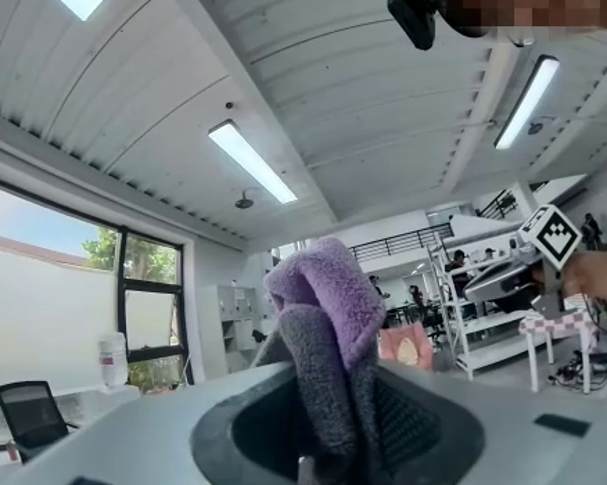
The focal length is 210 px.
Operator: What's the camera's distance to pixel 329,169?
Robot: 2.51 m
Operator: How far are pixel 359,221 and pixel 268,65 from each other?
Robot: 2.72 m
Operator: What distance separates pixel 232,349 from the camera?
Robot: 2.58 m
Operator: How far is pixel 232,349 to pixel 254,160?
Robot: 2.37 m
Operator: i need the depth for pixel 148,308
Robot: 2.40 m
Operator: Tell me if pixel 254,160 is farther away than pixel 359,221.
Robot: no
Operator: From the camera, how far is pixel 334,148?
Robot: 2.16 m
